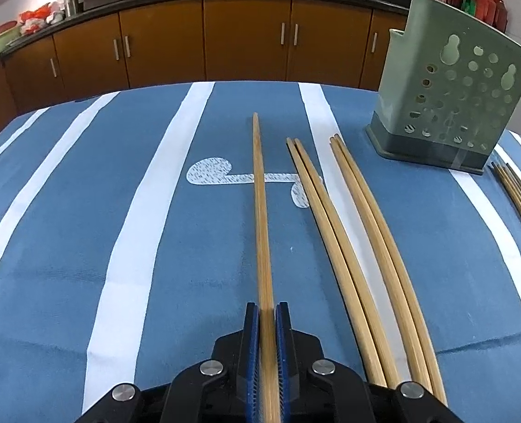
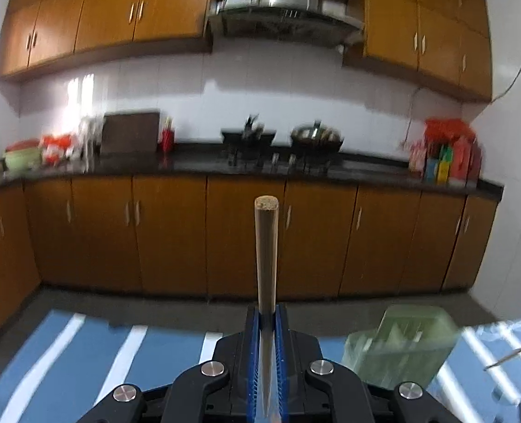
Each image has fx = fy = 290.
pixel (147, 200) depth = 134 cm.
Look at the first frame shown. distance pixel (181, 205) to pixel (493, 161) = 34 cm.
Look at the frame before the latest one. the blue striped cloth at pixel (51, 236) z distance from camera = 16 cm.
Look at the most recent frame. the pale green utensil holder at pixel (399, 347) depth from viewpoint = 24 cm.
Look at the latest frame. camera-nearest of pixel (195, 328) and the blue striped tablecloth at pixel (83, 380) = The blue striped tablecloth at pixel (83, 380).
